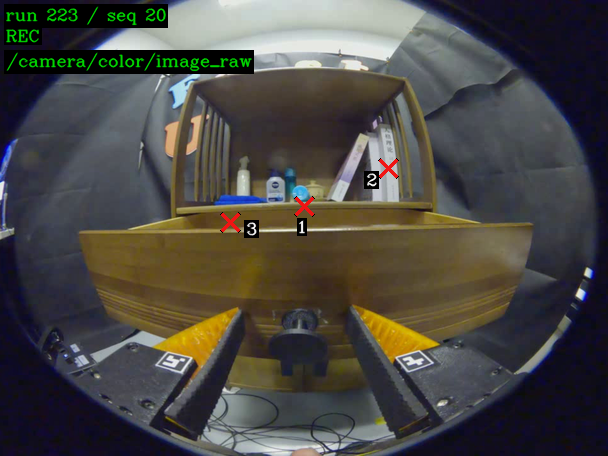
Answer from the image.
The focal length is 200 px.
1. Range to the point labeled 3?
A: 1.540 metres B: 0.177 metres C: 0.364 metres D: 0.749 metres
C
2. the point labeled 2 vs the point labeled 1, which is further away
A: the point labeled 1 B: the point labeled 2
B
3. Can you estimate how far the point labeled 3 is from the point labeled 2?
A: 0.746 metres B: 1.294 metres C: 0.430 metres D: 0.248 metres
C
